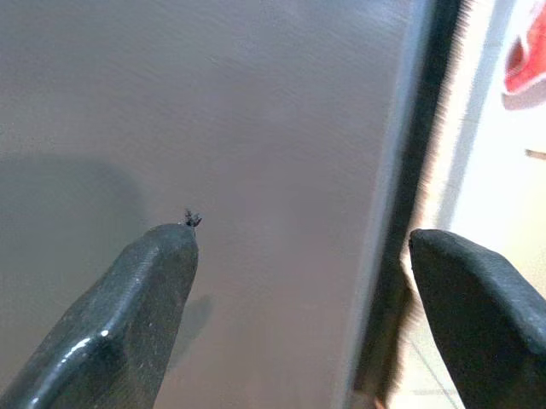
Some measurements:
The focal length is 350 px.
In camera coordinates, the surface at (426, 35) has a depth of 0.176 m.
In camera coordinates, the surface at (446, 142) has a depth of 0.203 m.
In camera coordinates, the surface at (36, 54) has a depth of 0.148 m.
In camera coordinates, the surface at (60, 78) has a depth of 0.153 m.
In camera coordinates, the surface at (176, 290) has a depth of 0.081 m.
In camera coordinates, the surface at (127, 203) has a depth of 0.178 m.
